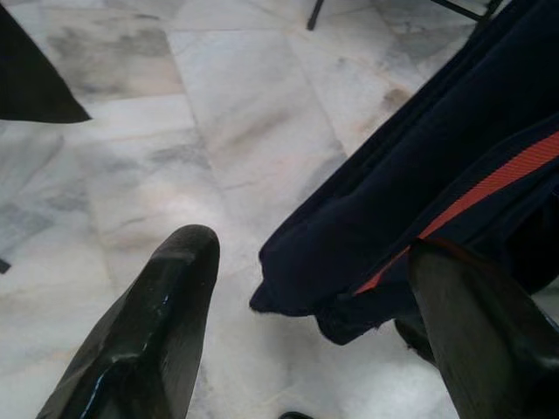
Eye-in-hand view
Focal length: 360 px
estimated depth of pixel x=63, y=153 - 33 inches
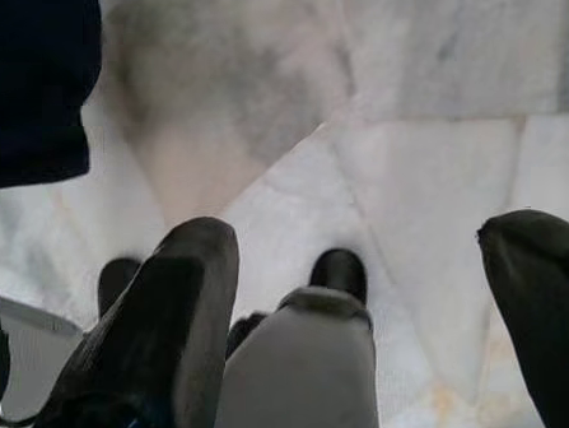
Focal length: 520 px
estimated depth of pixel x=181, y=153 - 26 inches
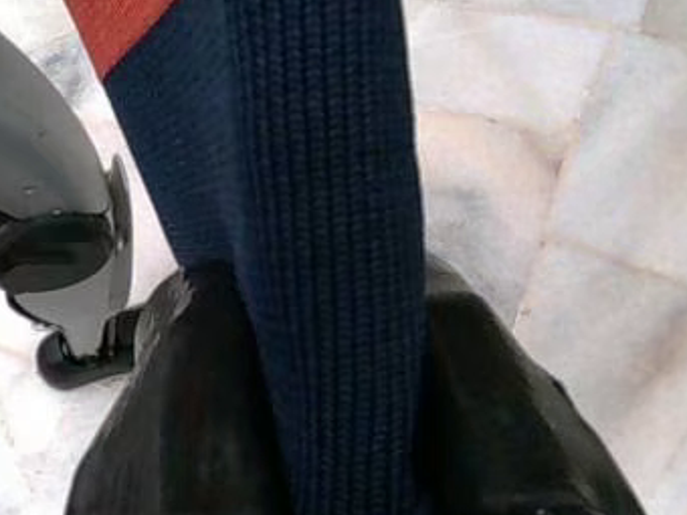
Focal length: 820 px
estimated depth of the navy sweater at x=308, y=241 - 2 inches
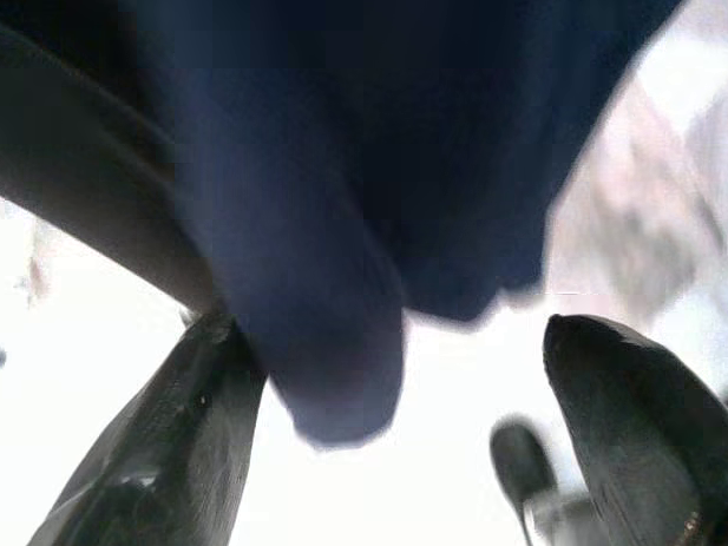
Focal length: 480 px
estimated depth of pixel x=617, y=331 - 3 inches
